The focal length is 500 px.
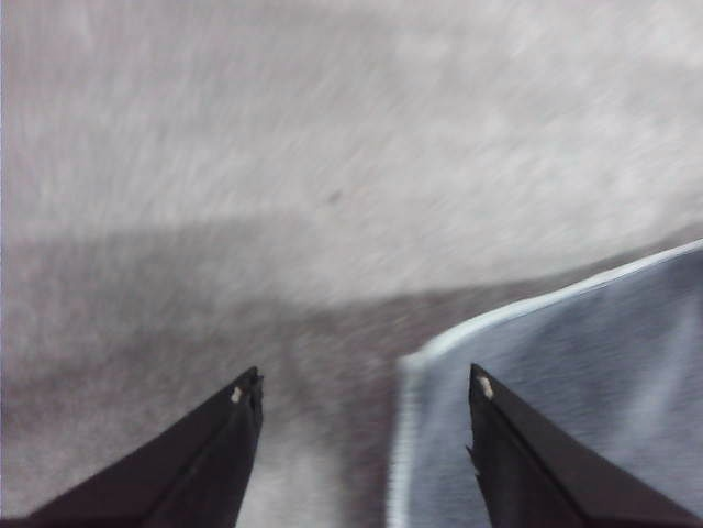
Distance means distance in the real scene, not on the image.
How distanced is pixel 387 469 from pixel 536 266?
0.334 feet

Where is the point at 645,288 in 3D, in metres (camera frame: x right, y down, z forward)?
(0.131, 0.012, 0.235)

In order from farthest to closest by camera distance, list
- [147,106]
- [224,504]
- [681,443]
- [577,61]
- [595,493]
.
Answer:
[577,61] → [681,443] → [147,106] → [224,504] → [595,493]

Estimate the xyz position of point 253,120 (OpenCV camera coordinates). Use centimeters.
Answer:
(-3.6, -4.5, 15.8)

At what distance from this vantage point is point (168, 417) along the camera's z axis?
0.129 metres

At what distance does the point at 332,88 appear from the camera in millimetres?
175

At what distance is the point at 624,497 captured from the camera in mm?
74

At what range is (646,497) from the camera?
0.242 feet

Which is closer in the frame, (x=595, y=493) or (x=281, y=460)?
(x=595, y=493)

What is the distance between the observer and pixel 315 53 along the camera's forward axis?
0.175m

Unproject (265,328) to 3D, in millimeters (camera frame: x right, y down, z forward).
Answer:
(-29, 19, 146)

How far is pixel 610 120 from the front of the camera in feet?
0.824

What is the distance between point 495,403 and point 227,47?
0.436ft

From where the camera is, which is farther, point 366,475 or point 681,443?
point 681,443

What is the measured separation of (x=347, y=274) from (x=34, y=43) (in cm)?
10.8

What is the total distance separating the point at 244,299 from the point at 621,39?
25.3cm

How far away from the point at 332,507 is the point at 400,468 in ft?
0.081

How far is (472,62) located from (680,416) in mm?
183

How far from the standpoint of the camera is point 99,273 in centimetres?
12.9

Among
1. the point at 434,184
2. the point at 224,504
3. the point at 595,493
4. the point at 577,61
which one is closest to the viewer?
the point at 595,493

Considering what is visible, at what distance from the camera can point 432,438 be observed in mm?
164

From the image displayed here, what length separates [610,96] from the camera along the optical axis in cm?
25.6

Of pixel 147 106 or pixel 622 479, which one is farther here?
pixel 147 106
